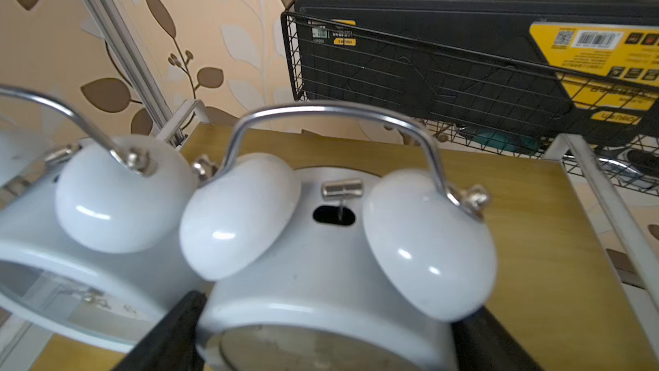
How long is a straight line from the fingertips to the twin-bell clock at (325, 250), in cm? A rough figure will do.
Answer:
Looks like 4 cm.
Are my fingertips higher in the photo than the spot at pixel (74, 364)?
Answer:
Yes.
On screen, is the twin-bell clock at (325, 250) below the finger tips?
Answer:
No.
